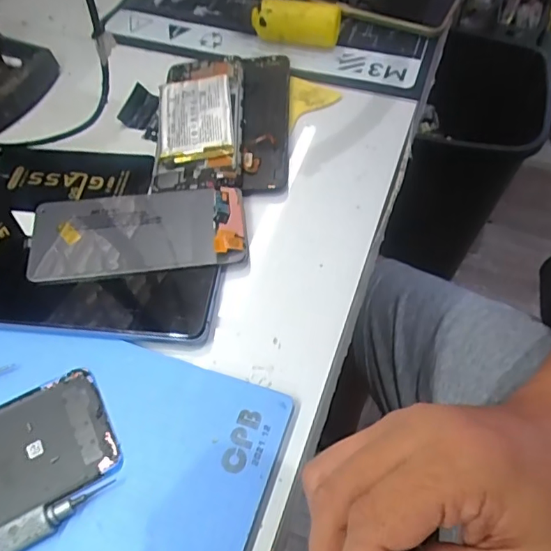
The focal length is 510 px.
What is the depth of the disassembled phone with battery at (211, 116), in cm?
44.6
